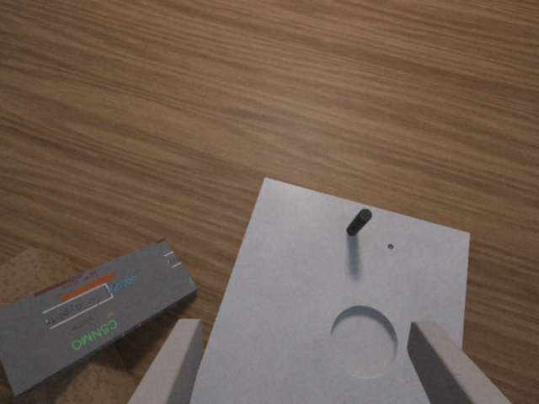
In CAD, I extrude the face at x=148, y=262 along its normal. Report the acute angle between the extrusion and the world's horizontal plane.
roughly 60°
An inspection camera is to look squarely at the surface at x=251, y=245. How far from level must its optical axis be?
roughly 90°
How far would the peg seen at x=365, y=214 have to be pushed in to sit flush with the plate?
roughly 3.9cm
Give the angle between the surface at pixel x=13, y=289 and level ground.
roughly 0°
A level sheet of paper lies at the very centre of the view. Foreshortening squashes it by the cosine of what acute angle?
roughly 21°
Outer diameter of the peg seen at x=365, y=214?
roughly 0.9cm
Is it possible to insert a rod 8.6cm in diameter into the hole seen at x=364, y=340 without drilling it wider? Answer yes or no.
no
